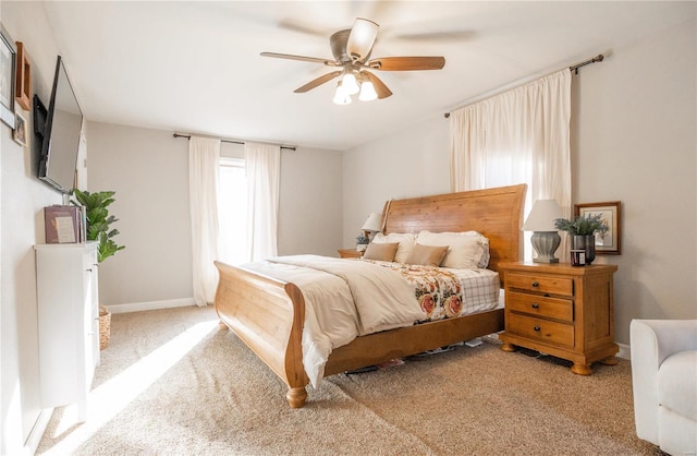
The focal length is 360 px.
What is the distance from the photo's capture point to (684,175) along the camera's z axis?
2570 millimetres

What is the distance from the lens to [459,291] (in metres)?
3.08

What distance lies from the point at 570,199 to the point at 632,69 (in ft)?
3.58

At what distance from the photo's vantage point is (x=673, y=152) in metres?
2.62

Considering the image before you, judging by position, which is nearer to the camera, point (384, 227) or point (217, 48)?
point (217, 48)

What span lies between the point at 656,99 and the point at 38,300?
431cm

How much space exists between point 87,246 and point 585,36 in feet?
12.3

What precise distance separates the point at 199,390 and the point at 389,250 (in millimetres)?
2402

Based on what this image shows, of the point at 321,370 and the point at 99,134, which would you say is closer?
the point at 321,370

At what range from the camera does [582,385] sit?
95.7 inches

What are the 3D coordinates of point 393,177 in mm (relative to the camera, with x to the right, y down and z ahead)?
(679, -761, 5375)

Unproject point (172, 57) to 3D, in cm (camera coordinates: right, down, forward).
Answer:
(-146, -141, 296)

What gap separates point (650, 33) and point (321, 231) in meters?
4.87

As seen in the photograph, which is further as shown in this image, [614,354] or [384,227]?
[384,227]

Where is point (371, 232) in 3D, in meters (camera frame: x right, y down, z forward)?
(0.36, 0.08, 5.52)

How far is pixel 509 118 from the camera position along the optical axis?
3.65 m

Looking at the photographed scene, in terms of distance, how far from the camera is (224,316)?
11.8ft

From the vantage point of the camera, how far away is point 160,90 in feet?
12.0

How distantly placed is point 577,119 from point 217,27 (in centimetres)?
307

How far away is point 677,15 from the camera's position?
2484 millimetres

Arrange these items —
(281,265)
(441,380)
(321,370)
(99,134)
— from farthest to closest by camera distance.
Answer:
(99,134) → (281,265) → (441,380) → (321,370)

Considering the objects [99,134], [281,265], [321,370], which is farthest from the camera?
[99,134]

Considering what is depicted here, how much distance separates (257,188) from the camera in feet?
18.8
